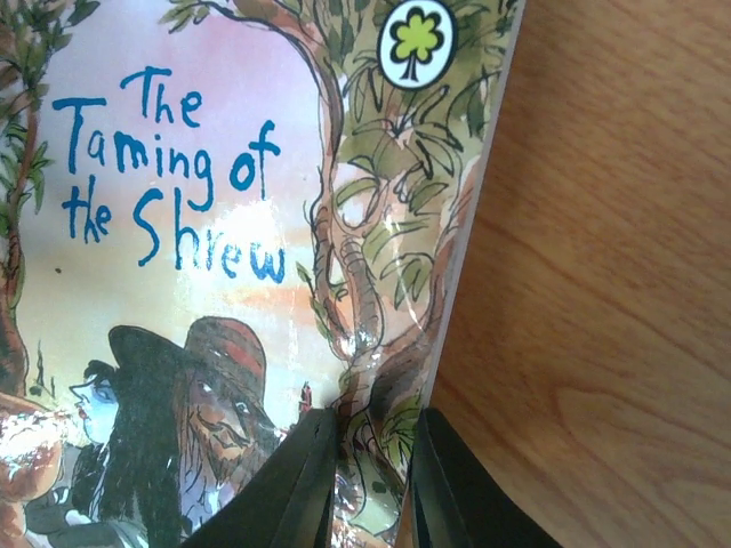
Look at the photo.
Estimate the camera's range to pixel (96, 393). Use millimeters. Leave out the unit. 116
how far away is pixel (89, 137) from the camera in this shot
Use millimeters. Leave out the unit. 101
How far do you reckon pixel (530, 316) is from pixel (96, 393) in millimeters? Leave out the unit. 109
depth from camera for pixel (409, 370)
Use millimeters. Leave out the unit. 88
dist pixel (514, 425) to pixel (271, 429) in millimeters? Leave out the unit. 52
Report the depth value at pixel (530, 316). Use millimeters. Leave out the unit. 85
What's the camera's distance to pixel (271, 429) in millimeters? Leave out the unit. 100
